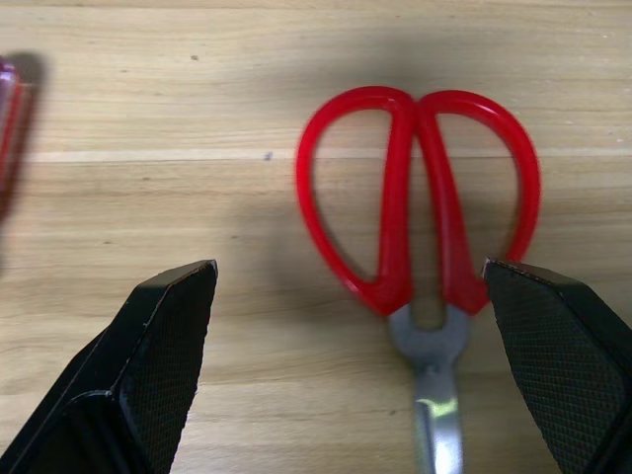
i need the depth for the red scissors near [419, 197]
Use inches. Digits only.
5.8
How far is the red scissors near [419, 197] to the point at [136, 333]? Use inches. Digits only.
4.4
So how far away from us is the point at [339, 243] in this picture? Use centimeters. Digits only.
14.3
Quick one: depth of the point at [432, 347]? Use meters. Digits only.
0.127
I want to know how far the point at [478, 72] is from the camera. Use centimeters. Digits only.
16.7
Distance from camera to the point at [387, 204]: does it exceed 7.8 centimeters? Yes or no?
yes
